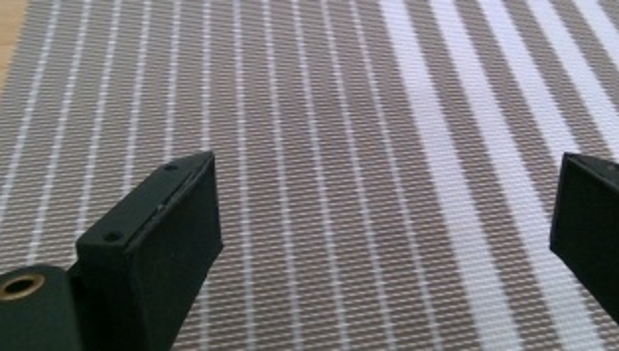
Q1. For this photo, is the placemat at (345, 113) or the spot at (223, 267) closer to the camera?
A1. The spot at (223, 267).

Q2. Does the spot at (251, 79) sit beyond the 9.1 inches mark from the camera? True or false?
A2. False.

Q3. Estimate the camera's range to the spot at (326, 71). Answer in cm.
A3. 16.7 centimeters.

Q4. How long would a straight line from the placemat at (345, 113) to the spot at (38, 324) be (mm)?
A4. 118 millimeters.

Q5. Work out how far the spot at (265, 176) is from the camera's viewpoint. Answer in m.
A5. 0.146 meters.

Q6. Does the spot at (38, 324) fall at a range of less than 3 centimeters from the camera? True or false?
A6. False.

